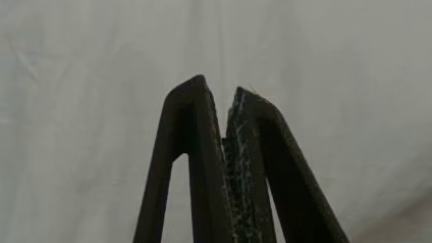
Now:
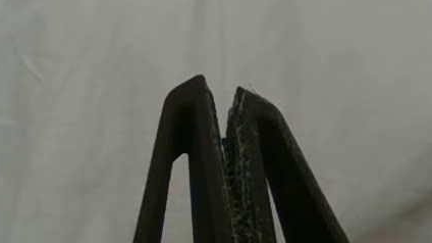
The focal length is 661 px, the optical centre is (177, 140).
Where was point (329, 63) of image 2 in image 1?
[327, 61]
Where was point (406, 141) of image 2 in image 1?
[404, 139]
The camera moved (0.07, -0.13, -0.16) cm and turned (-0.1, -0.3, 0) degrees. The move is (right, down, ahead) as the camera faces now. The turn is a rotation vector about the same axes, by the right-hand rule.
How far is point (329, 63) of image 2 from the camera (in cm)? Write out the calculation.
Match in image 1: (327, 61)
Lens distortion: small
Without the rotation = (327, 61) rotated by (0.1, 0.3, 0) degrees = (331, 60)
Disparity in y = 60 − 63 = -3 px, too small to triangulate
Depth by eye ≈ 32.0 cm
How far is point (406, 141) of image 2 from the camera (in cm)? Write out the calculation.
Match in image 1: (404, 139)
Lens distortion: small
Without the rotation = (404, 139) rotated by (0.1, 0.3, 0) degrees = (408, 138)
Disparity in y = 138 − 141 = -3 px, too small to triangulate
Depth by eye ≈ 31.9 cm
